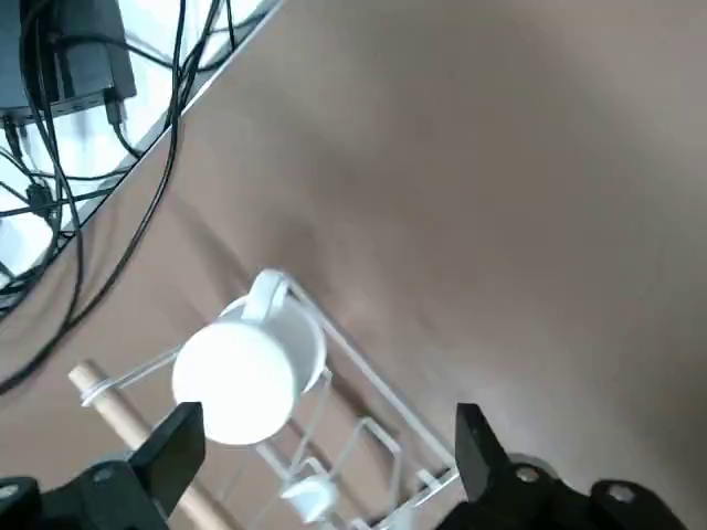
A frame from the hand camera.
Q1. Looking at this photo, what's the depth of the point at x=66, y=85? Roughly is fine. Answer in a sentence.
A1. Looking through the camera, the point at x=66, y=85 is about 15 in away.

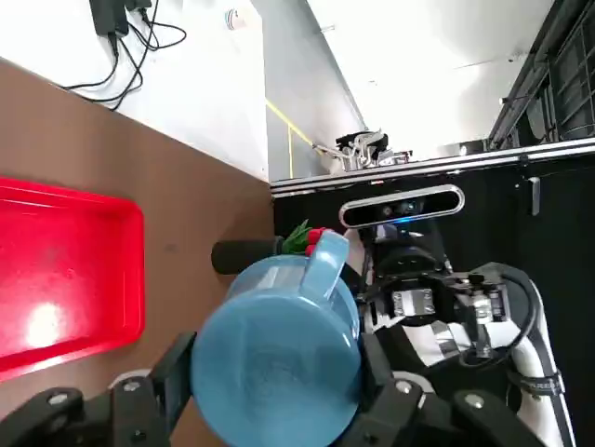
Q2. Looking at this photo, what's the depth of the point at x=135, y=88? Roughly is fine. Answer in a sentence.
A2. Looking through the camera, the point at x=135, y=88 is about 30 in away.

